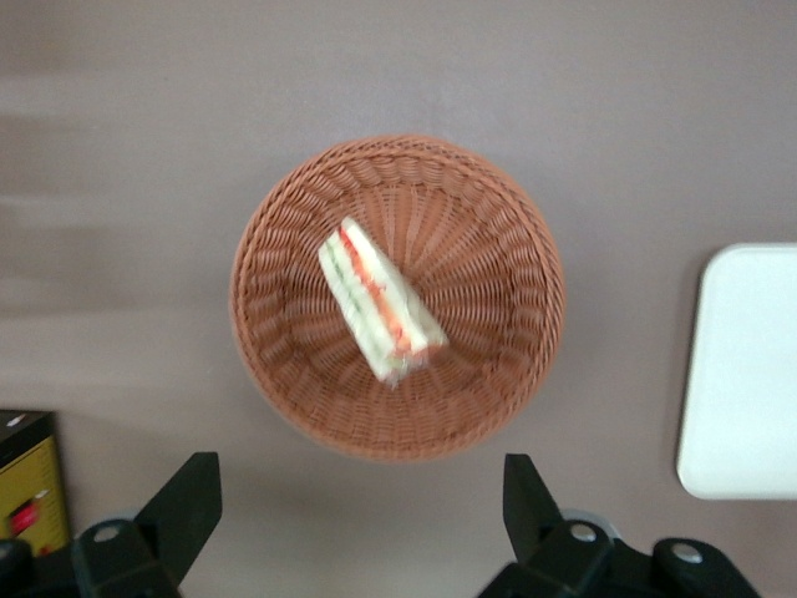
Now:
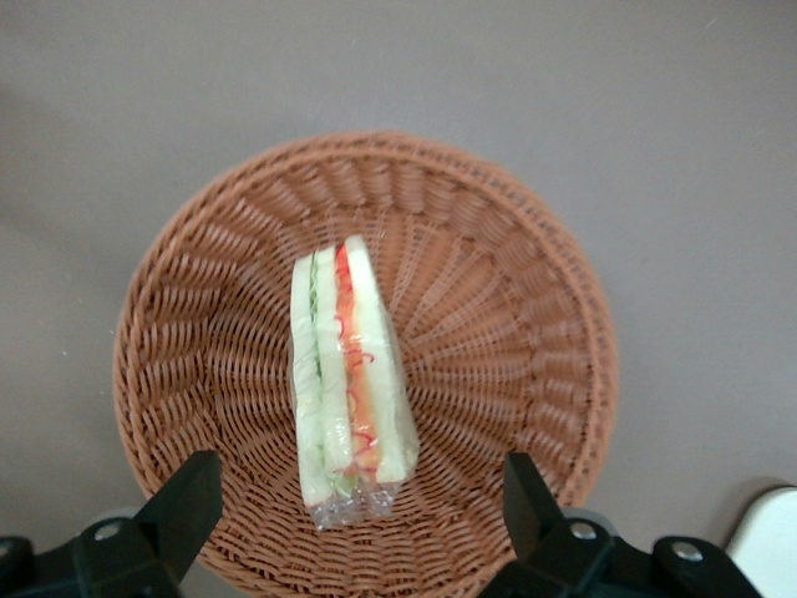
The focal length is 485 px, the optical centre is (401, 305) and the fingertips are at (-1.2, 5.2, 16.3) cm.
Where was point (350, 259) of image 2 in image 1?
[349, 234]
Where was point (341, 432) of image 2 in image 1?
[383, 335]
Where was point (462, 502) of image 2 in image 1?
[495, 357]
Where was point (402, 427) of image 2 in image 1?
[419, 319]
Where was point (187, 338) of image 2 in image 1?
[275, 328]
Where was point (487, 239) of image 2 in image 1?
[431, 179]
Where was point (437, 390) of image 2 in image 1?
[443, 291]
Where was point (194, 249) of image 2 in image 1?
[255, 272]
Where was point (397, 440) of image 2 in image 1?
[416, 327]
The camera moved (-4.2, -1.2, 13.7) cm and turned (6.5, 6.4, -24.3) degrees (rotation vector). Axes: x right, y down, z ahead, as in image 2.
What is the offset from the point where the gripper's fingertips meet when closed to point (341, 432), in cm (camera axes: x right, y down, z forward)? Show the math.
Match in image 1: (383, 335)
Lens distortion: small
Without the rotation = (383, 335) rotated by (-6.5, -6.4, 24.3) degrees = (307, 368)
Parallax in y = 368 - 432 = -64 px
Pixels from centre = 368 - 305 = 63 px
Depth = (focal length · move down - pixels from centre · move ahead) / parallax = (485 · (-1.2) - 63 · 13.7) / (-64) = (-582 - 863.1) / (-64) = -1445.1 / (-64) = 22.6 cm
Right of the camera = (x - centre x) · depth / focal length = (341 - 401) · 22.6 / 485 = -2.8 cm
Down from the camera = (y - centre y) · depth / focal length = (432 - 305) · 22.6 / 485 = 5.9 cm
From the fingertips = (right, down, depth) - fingertips = (-2.8, 5.9, 22.6) - (-1.2, 5.2, 16.3) = (-1.6, 0.7, 6.3) cm
Is that point where the fingertips would close? no
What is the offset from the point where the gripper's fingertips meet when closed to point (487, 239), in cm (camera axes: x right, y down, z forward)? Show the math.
Match in image 1: (431, 179)
Lens distortion: small
Without the rotation = (431, 179) rotated by (-6.5, -6.4, 24.3) degrees = (415, 247)
Parallax in x = 415 - 487 = -72 px
Pixels from centre = 415 - 401 = 14 px
Depth = (focal length · move right - pixels from centre · move ahead) / parallax = (485 · (-4.2) - 14 · 13.7) / (-72) = (-2037 - 191.8) / (-72) = -2228.8 / (-72) = 31.0 cm
Right of the camera = (x - centre x) · depth / focal length = (487 - 401) · 31.0 / 485 = 5.5 cm
Down from the camera = (y - centre y) · depth / focal length = (239 - 305) · 31.0 / 485 = -4.2 cm
From the fingertips = (right, down, depth) - fingertips = (5.5, -4.2, 31.0) - (-1.2, 5.2, 16.3) = (6.7, -9.4, 14.7) cm
Is that point where the fingertips would close? no
